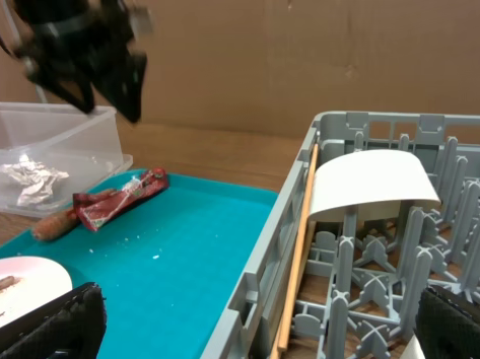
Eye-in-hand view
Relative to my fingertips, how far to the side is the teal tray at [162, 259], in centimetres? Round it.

left 11

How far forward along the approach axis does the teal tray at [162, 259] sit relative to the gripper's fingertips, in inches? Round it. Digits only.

9

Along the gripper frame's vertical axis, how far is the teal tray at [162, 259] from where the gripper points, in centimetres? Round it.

down 16

